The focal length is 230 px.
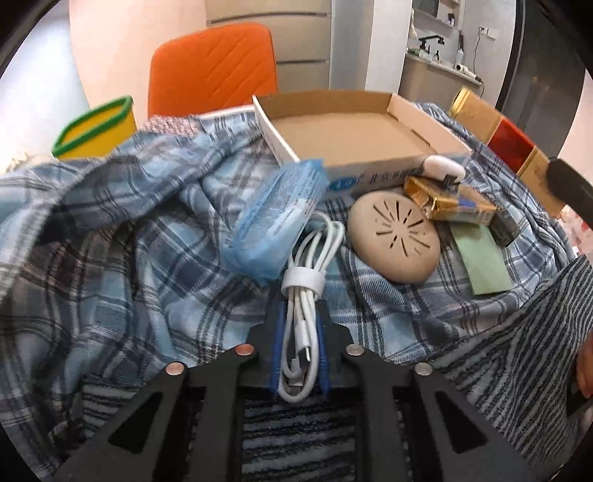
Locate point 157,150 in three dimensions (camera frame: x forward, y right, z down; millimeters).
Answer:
(199, -150, -106)

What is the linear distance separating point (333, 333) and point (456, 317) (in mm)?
106

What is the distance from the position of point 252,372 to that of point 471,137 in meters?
0.416

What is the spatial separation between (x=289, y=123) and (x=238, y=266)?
0.246 m

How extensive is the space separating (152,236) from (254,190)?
104 mm

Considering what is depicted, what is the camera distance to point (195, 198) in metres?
0.170

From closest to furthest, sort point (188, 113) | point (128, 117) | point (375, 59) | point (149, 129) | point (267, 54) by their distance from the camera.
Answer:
point (128, 117)
point (149, 129)
point (267, 54)
point (188, 113)
point (375, 59)

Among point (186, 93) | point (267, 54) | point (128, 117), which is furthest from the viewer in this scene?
point (186, 93)

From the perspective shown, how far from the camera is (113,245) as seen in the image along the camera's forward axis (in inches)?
5.79

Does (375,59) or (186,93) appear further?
(375,59)

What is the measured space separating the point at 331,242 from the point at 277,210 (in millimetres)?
34

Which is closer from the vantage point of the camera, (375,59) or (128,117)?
(128,117)

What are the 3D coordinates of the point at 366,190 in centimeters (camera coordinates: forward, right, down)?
(20.3, 6.7, -5.4)

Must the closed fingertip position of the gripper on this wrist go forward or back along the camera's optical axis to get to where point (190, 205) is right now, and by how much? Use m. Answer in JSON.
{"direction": "forward", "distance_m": 0.041}

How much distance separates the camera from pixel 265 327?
9.4cm

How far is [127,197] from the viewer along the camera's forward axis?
13.5cm

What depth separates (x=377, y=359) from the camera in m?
0.071

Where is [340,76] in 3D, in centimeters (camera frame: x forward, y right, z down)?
(115.0, 28.9, -111.0)

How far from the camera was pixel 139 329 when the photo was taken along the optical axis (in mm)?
121

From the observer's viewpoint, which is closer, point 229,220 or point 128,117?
point 229,220

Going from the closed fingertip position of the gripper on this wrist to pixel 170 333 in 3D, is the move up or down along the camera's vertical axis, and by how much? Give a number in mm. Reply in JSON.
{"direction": "down", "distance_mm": 21}

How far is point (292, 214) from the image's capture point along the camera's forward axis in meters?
0.123

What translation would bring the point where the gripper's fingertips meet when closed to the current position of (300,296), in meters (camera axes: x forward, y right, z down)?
(-0.015, 0.003, -0.010)

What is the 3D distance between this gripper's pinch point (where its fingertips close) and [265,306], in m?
0.020

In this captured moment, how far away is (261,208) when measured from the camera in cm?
12.9

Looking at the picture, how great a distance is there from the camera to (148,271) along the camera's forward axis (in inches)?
5.18

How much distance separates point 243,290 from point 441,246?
165 mm
